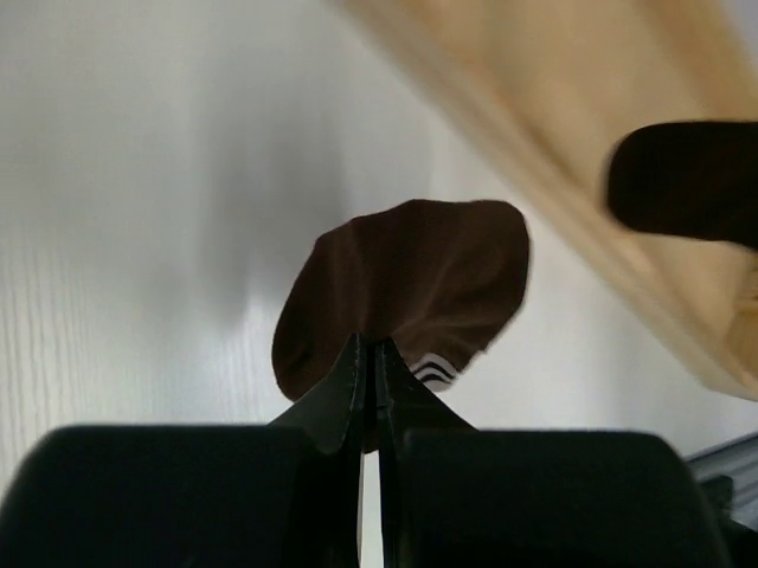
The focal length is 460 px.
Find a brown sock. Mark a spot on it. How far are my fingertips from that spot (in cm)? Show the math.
Where the fingertips would meet: pixel (374, 348), depth ≈ 14.9 cm
Brown sock: pixel (682, 178), depth ≈ 24.2 cm
Ahead = object depth − fingertip depth = 24.2 − 14.9 = 9.3 cm
Right of the fingertips ≈ 16.2 cm
Down from the fingertips ≈ -7.8 cm
Distance = √(ahead² + right² + down²) = √(9.3² + 16.2² + (-7.8)²) = 20.2 cm
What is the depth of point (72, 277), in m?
0.242
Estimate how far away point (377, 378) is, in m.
0.107
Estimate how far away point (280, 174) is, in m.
0.287
